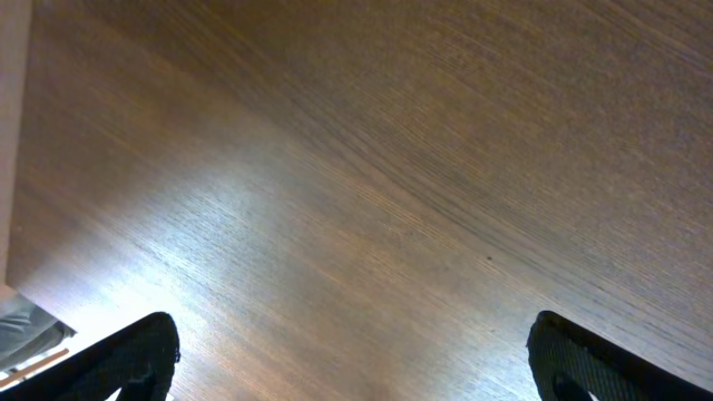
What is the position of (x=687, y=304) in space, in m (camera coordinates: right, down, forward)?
(0.242, 0.076, 0.262)

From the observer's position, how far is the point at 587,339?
75mm

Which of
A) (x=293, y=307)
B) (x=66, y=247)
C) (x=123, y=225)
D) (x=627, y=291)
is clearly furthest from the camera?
(x=66, y=247)

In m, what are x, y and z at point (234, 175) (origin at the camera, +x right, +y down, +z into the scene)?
(-0.111, -0.023, 0.327)

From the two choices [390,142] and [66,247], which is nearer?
[390,142]

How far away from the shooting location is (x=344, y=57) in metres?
0.271

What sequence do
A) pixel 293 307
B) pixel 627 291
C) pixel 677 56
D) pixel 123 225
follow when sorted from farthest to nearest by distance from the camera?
1. pixel 123 225
2. pixel 293 307
3. pixel 627 291
4. pixel 677 56

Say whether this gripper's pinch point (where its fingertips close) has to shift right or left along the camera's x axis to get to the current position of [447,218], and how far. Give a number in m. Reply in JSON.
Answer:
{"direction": "right", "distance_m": 0.072}

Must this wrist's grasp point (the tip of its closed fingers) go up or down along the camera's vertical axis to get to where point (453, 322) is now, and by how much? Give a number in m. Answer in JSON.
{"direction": "down", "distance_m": 0.072}

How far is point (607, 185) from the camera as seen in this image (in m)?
0.252

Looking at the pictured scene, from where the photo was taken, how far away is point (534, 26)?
23.5 centimetres

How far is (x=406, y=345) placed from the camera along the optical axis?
335mm

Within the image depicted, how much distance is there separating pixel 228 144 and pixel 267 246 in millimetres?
100

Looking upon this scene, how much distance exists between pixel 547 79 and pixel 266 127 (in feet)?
0.704

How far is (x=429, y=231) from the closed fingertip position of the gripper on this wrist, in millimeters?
209

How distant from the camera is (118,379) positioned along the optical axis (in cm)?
7.2

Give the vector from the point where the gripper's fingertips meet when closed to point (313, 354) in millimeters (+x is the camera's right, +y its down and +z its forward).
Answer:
(-44, 123, 272)

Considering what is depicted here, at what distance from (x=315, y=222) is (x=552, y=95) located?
0.206 meters

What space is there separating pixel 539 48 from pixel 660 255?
17.1cm

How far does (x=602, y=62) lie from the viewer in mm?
231

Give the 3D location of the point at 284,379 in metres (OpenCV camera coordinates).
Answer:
(-0.079, 0.192, 0.389)

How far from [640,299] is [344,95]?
272 mm

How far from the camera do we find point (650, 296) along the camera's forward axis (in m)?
0.267

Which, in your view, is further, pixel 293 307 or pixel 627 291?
pixel 293 307

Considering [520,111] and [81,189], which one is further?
[81,189]

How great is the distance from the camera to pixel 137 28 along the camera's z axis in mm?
308

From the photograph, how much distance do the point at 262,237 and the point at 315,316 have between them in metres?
0.093
